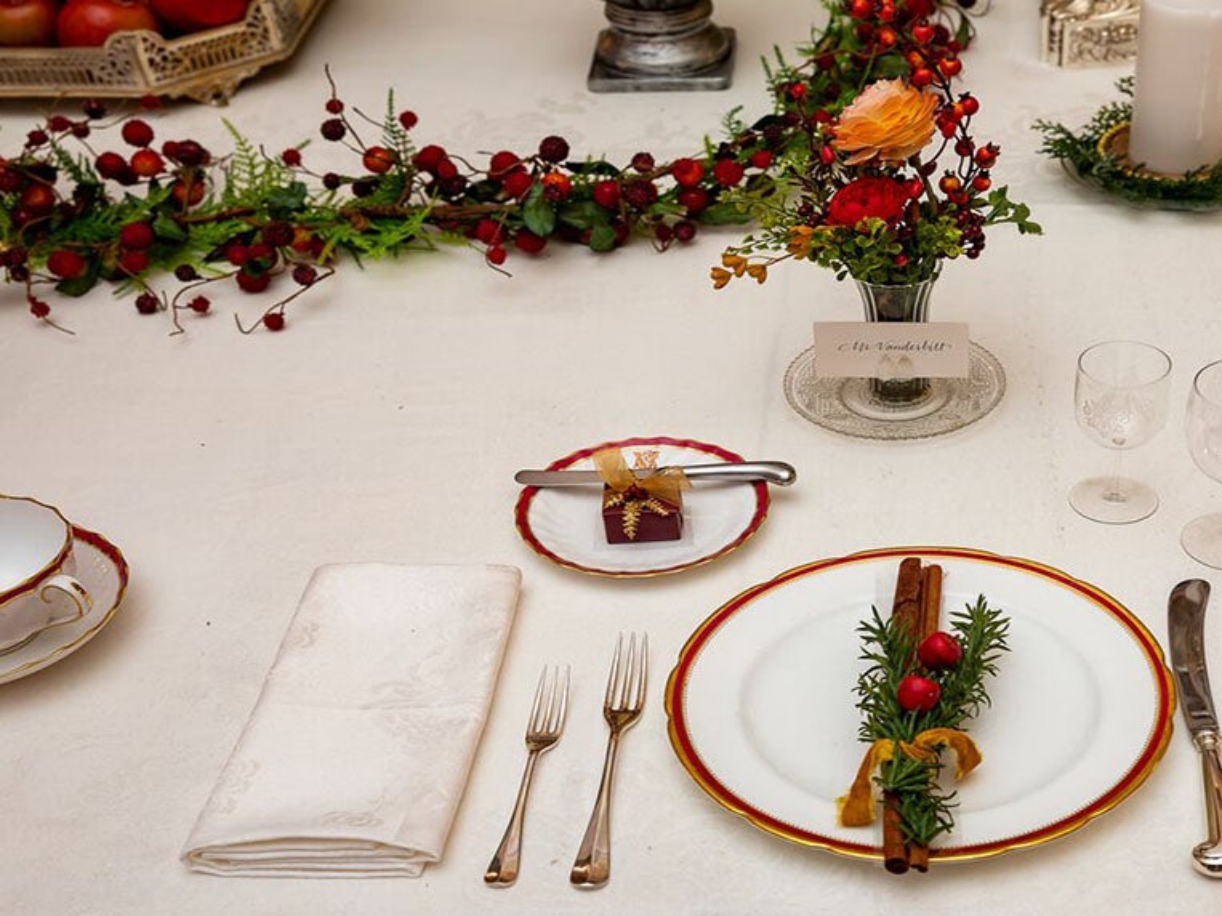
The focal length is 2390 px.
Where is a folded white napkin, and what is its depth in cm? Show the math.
Position in the image: (362, 726)
Edges: (255, 875), (473, 567)
Apparent size = √((473 - 255)² + (875 - 567)²) = 377 px
Actual size ≈ 19.6 cm
Depth = focal length × actual size / apparent size = 2390 × 19.6 / 377 = 124.3 cm
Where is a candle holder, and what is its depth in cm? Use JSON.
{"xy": [1182, 192], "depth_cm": 173.1}
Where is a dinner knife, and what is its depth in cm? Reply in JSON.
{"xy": [1205, 732], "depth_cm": 122.3}
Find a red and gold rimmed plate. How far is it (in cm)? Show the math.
Position in the image: (1025, 734)
Edges: (667, 699), (1171, 705)
Apparent size = √((1171 - 667)² + (705 - 699)²) = 504 px
Actual size ≈ 26.3 cm
Depth = focal length × actual size / apparent size = 2390 × 26.3 / 504 = 124.7 cm
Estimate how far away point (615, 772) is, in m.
1.235
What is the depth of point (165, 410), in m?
1.555
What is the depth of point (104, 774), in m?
1.248
